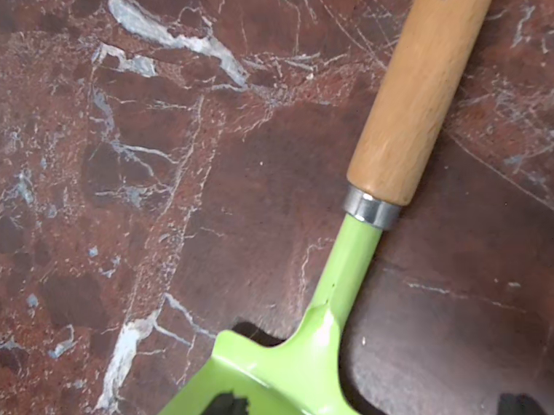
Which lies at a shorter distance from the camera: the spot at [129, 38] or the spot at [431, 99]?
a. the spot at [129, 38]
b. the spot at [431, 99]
b

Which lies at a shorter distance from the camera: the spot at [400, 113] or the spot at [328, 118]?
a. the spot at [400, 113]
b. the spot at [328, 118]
a

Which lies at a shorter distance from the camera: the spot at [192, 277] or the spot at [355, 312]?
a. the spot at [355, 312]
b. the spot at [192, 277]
a

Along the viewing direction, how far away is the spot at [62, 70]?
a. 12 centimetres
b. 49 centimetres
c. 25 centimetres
c

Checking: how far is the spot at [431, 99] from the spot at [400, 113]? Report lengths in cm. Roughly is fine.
1 centimetre

